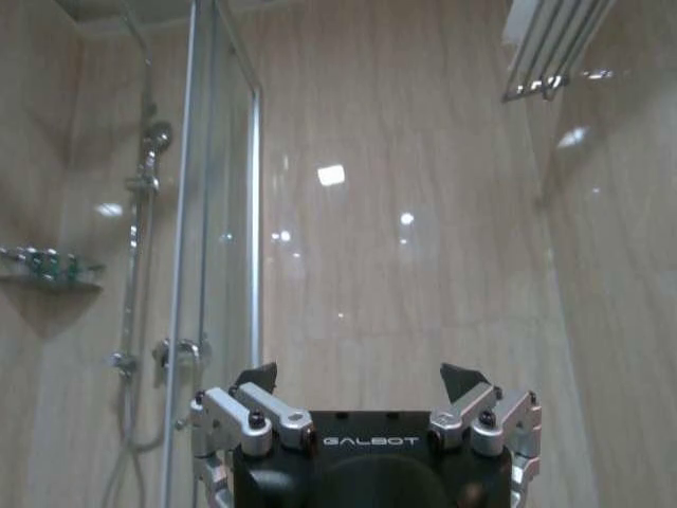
Guess how far the chrome shower mixer at (188, 347) is from the lens. -> About 0.90 meters.
0.6 meters: is the spot at pixel (431, 125) farther than that from the camera? Reply YES or NO. -> YES
Check: the spot at pixel (308, 283) nearer than 0.6 meters to camera? Reply YES or NO. -> NO
How much farther from the camera is the spot at pixel (445, 214) than the spot at pixel (581, 199)? -> Around 0.27 meters, I think.
Range to the spot at pixel (93, 239)? -> Around 1.45 meters.
Is it more than 0.52 meters from the camera to the spot at pixel (179, 400)? Reply YES or NO. -> YES
